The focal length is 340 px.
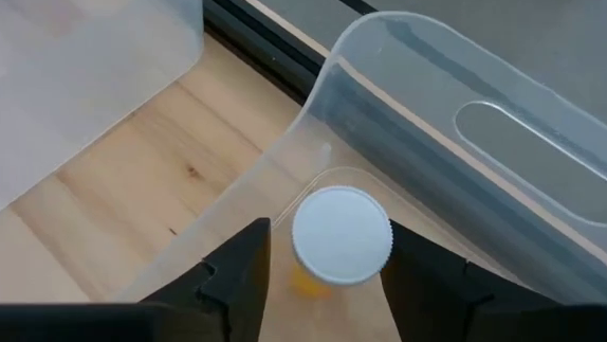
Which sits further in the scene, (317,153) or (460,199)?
(317,153)

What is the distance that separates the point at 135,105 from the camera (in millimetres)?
171

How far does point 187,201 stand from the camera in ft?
0.510

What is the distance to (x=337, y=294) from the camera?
0.479 feet

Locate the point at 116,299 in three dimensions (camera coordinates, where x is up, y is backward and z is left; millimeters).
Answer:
(-51, -134, 75)

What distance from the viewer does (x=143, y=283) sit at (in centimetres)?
13.8

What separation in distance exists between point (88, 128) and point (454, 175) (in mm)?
165

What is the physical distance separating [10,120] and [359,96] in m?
0.134

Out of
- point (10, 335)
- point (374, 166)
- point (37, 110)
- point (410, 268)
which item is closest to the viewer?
point (10, 335)

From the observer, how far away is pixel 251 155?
6.63 inches

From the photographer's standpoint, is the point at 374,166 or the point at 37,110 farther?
the point at 374,166

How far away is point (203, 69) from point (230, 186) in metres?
0.071

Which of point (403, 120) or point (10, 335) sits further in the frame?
point (403, 120)

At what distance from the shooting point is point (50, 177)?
0.505 ft

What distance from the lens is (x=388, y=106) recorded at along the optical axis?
0.466 feet

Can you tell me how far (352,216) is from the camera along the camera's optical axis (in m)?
0.079

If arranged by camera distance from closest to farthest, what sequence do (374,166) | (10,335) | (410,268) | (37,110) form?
(10,335) < (410,268) < (37,110) < (374,166)

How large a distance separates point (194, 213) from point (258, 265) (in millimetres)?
81

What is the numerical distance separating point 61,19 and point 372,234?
217mm

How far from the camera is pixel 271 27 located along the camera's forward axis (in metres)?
0.177

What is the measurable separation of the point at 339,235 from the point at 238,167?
98 millimetres

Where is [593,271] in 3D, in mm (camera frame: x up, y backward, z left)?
(-38, -130, -110)

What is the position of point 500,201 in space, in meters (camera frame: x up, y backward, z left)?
(-0.012, -0.138, -0.079)
